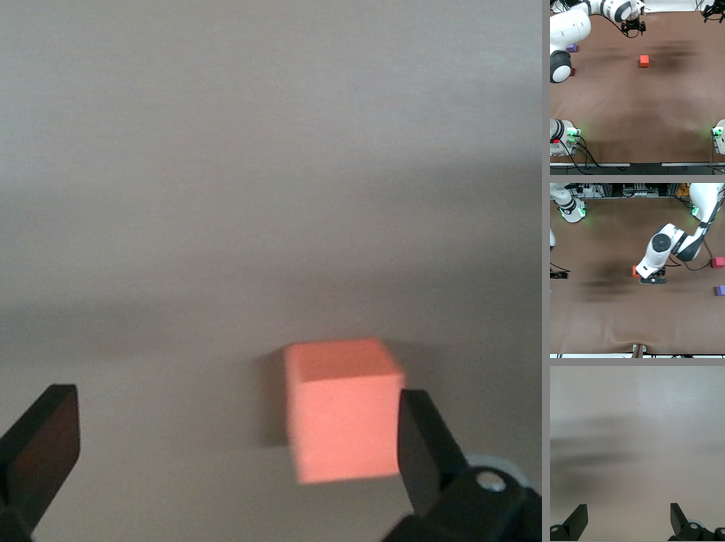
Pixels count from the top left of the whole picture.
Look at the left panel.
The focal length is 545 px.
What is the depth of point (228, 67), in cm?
33.4
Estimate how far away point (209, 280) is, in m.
0.351
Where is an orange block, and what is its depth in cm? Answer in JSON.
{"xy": [342, 426], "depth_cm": 31.2}
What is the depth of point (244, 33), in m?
0.332
